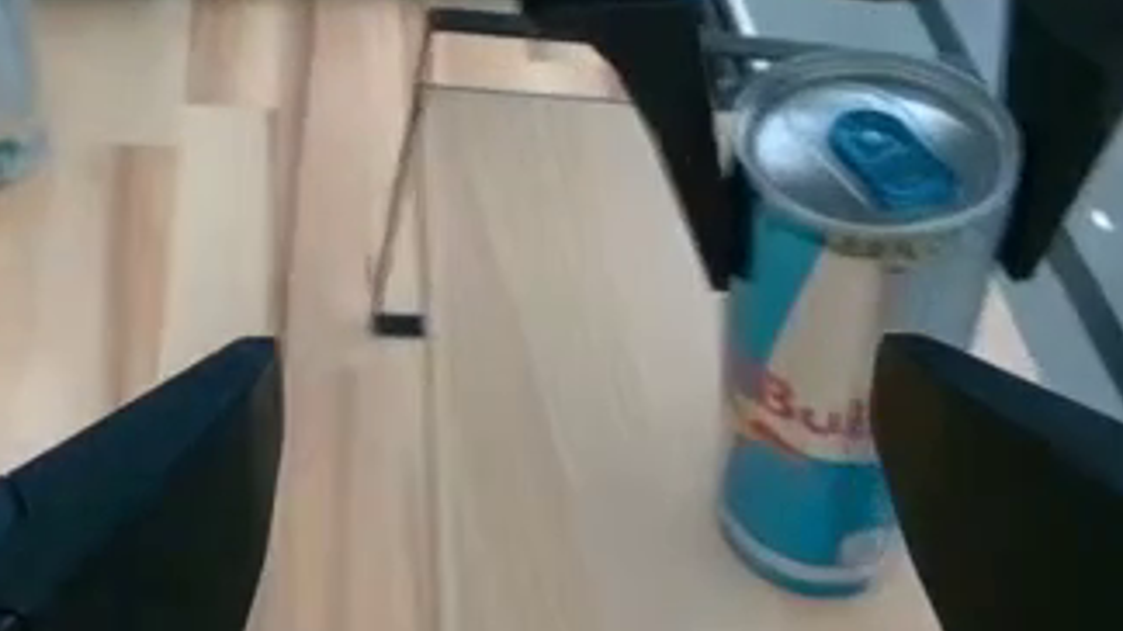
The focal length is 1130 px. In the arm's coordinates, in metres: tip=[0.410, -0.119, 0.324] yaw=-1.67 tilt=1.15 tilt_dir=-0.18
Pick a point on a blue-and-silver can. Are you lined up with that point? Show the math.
Blue-and-silver can: at (878, 140)
Going straight down, the gripper lands: below the picture
Offset right in the picture ≈ 0.073 m
Offset up in the picture ≈ 0.094 m
Picture right, in the arm's axes = (cos(yaw), sin(yaw)) = (cos(-1.67), sin(-1.67)) = (-0.099, -0.995)
Picture up, in the arm's axes = (-sin(yaw), cos(yaw)) = (0.995, -0.099)
Move = offset right * picture right + offset up * picture up = 0.073 * (-0.099, -0.995) + 0.094 * (0.995, -0.099) = (0.086, -0.082) m
Goal = tip + move = (0.410, -0.119) + (0.086, -0.082) = (0.496, -0.201) m
Length of the move = sqrt(0.086^2 + (-0.082)^2) = 0.119 m
Lined up (within 0.02 m)? 0.119 >= 0.02, so no
